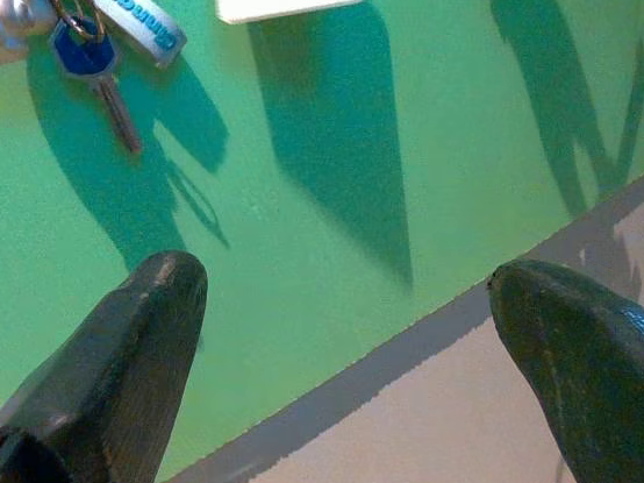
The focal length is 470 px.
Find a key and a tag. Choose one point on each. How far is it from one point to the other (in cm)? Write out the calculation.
Key: at (87, 59), depth ≈ 15.6 cm
Tag: at (136, 15), depth ≈ 15.6 cm
Offset in the image plane ≈ 2.2 cm
Depth offset = 15.6 − 15.6 = 0.0 cm
Straight-line distance = √(offset in the image plane² + depth offset²) = √(2.2² + 0.0²) = 2.2 cm
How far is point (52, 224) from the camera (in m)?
0.188
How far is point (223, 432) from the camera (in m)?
0.271
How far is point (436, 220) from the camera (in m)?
0.286
